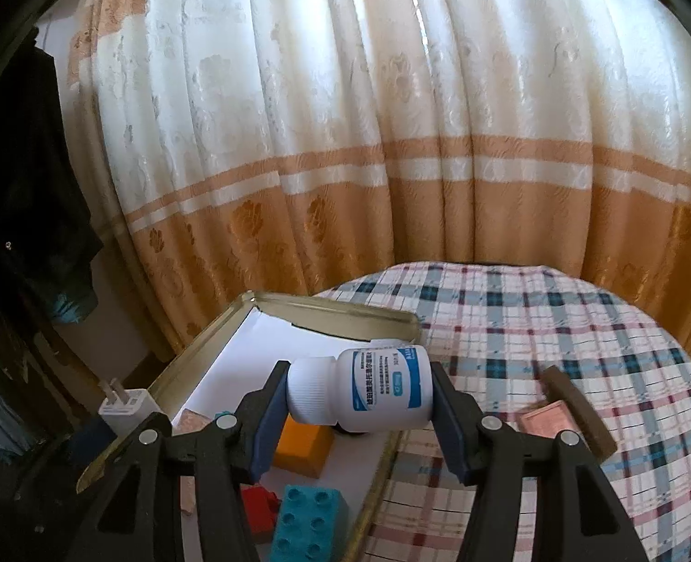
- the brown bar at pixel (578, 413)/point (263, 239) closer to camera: The brown bar at pixel (578, 413).
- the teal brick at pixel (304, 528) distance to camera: 0.100 m.
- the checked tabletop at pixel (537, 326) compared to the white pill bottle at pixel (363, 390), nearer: The white pill bottle.
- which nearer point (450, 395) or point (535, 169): Point (450, 395).
